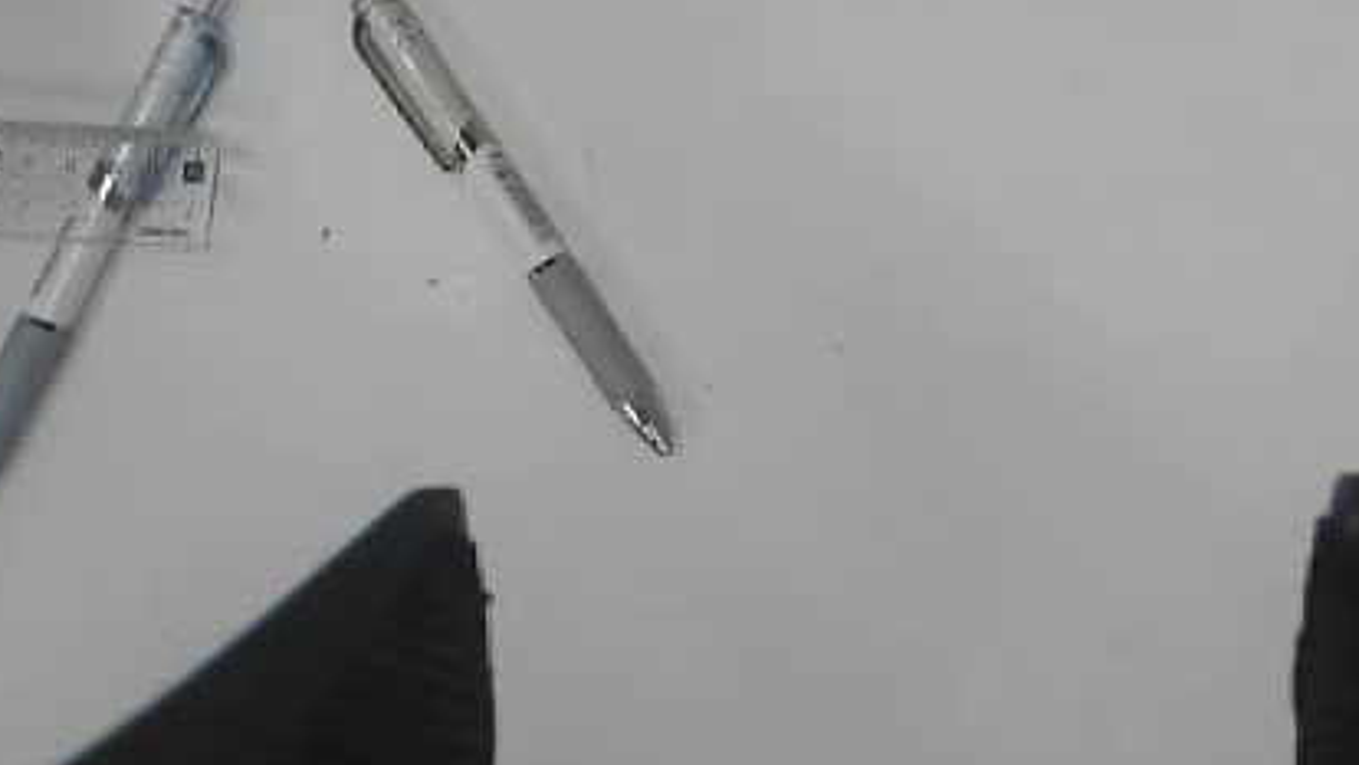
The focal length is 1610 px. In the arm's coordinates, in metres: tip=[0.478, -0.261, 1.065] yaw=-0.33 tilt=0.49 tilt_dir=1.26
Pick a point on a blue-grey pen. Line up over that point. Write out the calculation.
Blue-grey pen: pixel (185, 70)
Going straight down, the gripper lands at: (872, 359)
Error right in the picture ≈ -0.174 m
Error up in the picture ≈ 0.073 m
Picture right, in the arm's axes = (cos(yaw), sin(yaw)) = (cos(-0.33), sin(-0.33)) = (0.946, -0.324)
Picture up, in the arm's axes = (-sin(yaw), cos(yaw)) = (0.324, 0.946)
Move = error right * picture right + error up * picture up = -0.174 * (0.946, -0.324) + 0.073 * (0.324, 0.946) = (-0.141, 0.125) m
New position = tip + move = (0.478, -0.261) + (-0.141, 0.125) = (0.337, -0.136) m
Length of the move = sqrt((-0.141)^2 + 0.125^2) = 0.188 m
Already lined up (within 0.02 m)? 0.188 >= 0.02, so no
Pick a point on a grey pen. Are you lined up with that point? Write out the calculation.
Grey pen: pixel (388, 37)
Going straight down, the gripper lands at: (872, 359)
Error right in the picture ≈ -0.121 m
Error up in the picture ≈ 0.080 m
Picture right, in the arm's axes = (cos(yaw), sin(yaw)) = (cos(-0.33), sin(-0.33)) = (0.946, -0.324)
Picture up, in the arm's axes = (-sin(yaw), cos(yaw)) = (0.324, 0.946)
Move = error right * picture right + error up * picture up = -0.121 * (0.946, -0.324) + 0.080 * (0.324, 0.946) = (-0.089, 0.115) m
New position = tip + move = (0.478, -0.261) + (-0.089, 0.115) = (0.389, -0.146) m
Length of the move = sqrt((-0.089)^2 + 0.115^2) = 0.145 m
Lined up (within 0.02 m)? 0.145 >= 0.02, so no
